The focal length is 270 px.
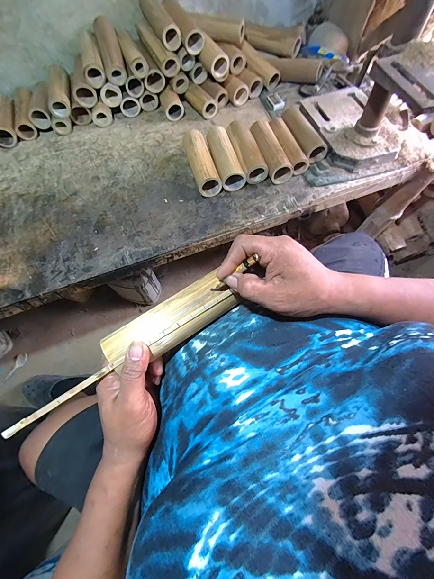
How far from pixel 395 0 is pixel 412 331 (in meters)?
1.009

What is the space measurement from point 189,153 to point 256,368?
58.6 cm

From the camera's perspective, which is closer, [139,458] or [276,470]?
[276,470]

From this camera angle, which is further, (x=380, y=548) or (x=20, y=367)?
(x=20, y=367)

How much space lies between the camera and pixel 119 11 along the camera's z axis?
732mm

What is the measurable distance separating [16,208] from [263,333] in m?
0.710

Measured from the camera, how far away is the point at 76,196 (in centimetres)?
67.7

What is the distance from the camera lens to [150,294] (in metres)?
1.018

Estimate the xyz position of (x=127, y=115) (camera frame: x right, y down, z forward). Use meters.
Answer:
(-0.270, -0.523, 0.803)

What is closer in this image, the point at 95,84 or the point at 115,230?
the point at 115,230

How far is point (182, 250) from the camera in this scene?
623 mm

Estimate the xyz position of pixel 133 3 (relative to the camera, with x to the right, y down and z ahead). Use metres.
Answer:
(-0.228, -0.779, 0.728)

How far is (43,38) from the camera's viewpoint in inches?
28.86

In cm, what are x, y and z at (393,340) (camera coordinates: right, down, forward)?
(16.0, 4.7, 24.3)

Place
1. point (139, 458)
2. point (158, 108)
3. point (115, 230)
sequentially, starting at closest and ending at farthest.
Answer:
point (139, 458) < point (115, 230) < point (158, 108)

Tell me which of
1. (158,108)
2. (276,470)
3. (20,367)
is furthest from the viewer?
(20,367)

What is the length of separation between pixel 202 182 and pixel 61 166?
405 mm

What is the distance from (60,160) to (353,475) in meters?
0.892

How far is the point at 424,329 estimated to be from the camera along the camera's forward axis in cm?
24.8

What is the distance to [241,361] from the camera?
27.3 cm

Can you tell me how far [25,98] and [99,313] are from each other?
73.9 centimetres

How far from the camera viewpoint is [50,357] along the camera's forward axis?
1058 millimetres

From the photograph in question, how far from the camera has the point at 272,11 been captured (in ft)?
2.790
